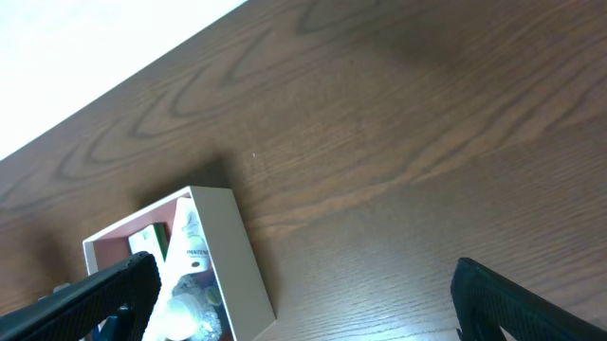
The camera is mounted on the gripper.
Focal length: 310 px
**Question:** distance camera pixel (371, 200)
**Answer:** 37.4 cm

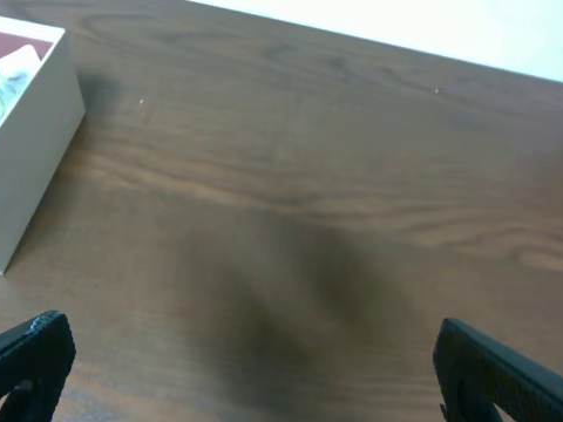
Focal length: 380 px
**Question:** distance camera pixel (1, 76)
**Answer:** 29.9 cm

